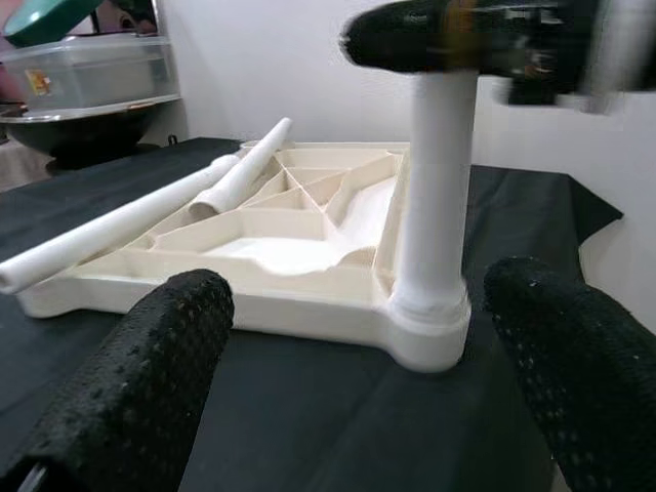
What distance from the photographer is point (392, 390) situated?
26.3 centimetres

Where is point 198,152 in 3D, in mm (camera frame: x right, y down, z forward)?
(-263, -184, 827)

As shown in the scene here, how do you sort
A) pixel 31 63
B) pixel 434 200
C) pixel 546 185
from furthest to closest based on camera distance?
1. pixel 31 63
2. pixel 546 185
3. pixel 434 200

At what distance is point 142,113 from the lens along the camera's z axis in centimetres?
90.7

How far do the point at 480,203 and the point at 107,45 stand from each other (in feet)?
2.559

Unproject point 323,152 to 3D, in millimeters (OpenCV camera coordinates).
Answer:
(-12, -147, 662)

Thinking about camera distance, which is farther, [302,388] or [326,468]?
[302,388]

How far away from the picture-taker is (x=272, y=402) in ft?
0.848

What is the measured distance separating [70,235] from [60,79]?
0.639 m

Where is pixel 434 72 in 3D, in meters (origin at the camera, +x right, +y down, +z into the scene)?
(0.049, -0.082, 0.198)

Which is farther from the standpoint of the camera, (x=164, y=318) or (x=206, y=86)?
(x=206, y=86)

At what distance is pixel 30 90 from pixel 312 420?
99.6 cm

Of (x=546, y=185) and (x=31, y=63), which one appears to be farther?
(x=31, y=63)

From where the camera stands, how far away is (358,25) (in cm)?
19.0

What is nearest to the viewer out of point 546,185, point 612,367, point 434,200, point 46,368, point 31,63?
point 612,367

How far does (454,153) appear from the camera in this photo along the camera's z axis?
0.221 meters

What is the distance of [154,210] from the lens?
434mm

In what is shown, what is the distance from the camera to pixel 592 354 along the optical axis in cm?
6.6

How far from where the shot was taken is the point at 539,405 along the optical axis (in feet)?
0.258

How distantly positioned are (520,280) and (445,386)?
0.649 ft

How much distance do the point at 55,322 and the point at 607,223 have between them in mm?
675

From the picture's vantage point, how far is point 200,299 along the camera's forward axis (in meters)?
0.084
